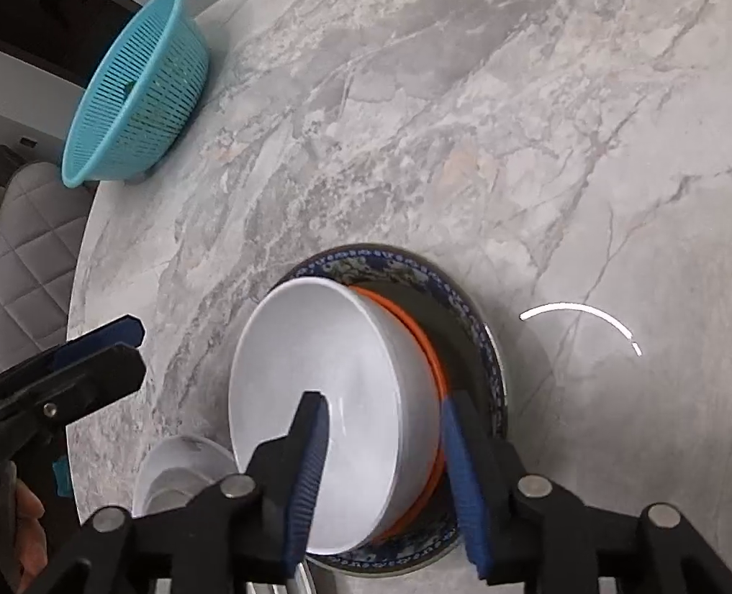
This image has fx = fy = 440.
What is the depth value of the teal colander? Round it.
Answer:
Around 33 centimeters.
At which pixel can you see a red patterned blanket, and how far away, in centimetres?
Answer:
There isn't a red patterned blanket in this view.
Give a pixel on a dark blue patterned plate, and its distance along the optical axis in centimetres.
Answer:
(468, 319), 16 centimeters
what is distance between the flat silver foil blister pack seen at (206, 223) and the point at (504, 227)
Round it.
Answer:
I can't spot any flat silver foil blister pack.
